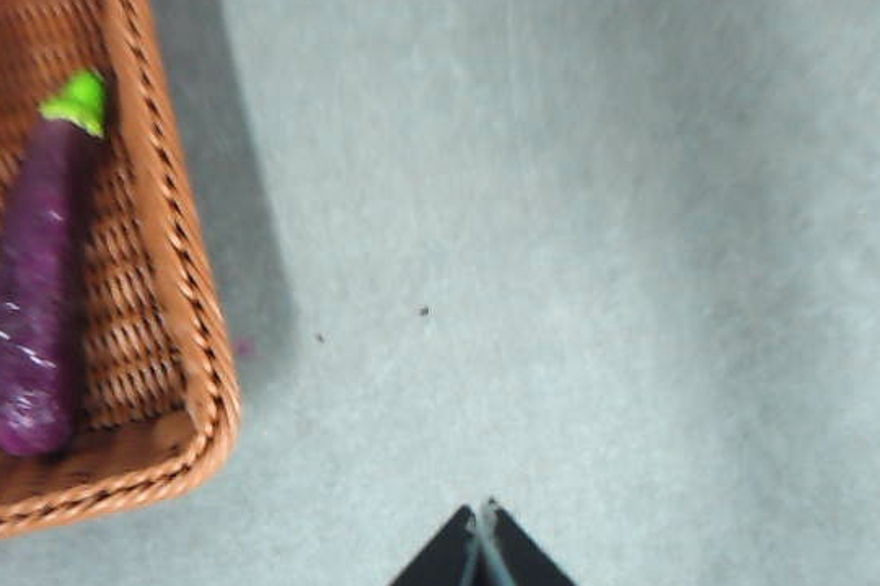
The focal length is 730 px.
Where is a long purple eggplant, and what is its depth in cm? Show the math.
Location: (35, 285)
Opposite edges: (22, 457), (54, 95)
Apparent size = √((54 − 22)² + (457 − 95)²) = 363 px
Real size ≈ 15.4 cm
Distance = focal length × real size / apparent size = 730 × 15.4 / 363 = 31.0 cm
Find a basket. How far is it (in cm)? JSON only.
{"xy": [168, 285], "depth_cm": 30.1}
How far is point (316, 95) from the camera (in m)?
0.359
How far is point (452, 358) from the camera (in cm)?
36.4
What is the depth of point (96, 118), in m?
0.318
